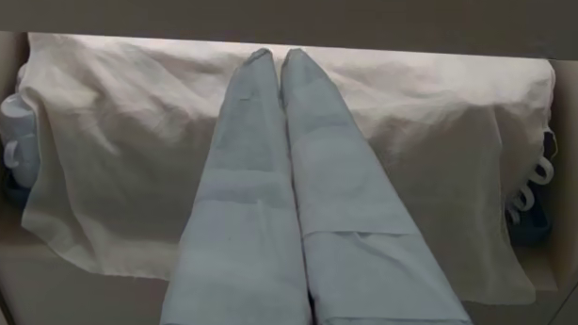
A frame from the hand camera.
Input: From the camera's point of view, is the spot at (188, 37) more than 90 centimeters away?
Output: No
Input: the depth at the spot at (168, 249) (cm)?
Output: 85.9
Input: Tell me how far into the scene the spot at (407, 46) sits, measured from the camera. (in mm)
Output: 574
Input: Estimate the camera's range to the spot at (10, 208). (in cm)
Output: 86.8
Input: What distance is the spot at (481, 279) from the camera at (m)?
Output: 0.873
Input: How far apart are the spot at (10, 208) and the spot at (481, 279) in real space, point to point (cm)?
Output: 67.3
